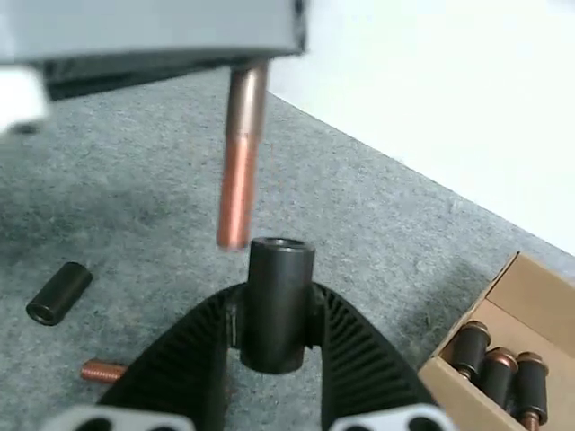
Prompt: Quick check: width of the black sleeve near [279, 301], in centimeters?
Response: 2.1 cm

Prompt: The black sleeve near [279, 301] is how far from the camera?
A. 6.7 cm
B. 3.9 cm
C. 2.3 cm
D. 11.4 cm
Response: D

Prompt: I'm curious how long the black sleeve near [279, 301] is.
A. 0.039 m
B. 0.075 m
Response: A

